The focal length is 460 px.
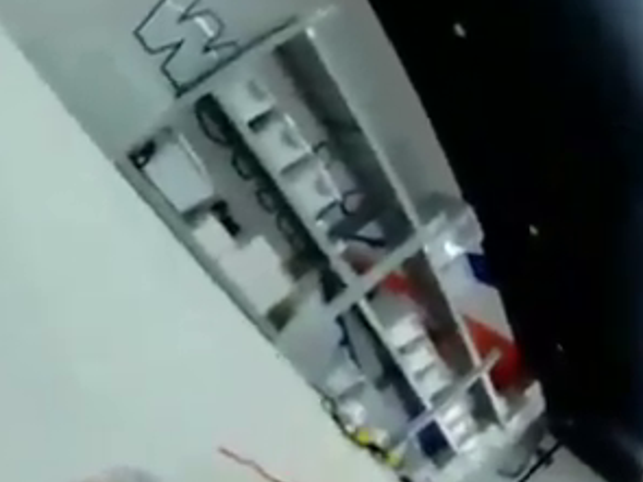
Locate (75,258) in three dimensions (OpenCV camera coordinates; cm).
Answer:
(-20.3, 0.7, 34.6)

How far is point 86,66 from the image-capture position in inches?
90.29

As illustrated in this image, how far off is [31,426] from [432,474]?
469.0cm

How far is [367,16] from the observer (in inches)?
117.24

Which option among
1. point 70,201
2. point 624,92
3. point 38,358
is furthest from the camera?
point 624,92

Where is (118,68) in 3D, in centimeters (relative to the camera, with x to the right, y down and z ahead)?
(-115.6, -104.4, 239.3)

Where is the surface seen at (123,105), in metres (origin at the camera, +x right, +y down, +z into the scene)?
(-1.150, -0.835, 2.487)

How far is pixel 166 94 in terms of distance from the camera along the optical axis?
2593 mm

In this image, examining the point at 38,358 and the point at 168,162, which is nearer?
the point at 38,358

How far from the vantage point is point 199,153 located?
282.2cm

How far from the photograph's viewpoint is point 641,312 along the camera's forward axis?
9.612 ft

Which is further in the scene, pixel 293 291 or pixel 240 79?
pixel 293 291

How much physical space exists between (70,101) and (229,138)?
1.02 m

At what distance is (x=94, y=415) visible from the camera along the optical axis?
0.20 metres

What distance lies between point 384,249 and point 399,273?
0.29m

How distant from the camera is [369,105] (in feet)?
10.60

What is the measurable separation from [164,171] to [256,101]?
60.4 centimetres

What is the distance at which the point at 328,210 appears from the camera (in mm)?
3453

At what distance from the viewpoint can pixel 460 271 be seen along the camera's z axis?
142.56 inches

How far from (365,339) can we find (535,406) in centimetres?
238.4

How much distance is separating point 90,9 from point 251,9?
0.97 meters

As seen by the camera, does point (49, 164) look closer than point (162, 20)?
Yes

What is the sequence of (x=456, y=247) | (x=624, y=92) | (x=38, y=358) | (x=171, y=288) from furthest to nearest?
(x=456, y=247)
(x=624, y=92)
(x=171, y=288)
(x=38, y=358)
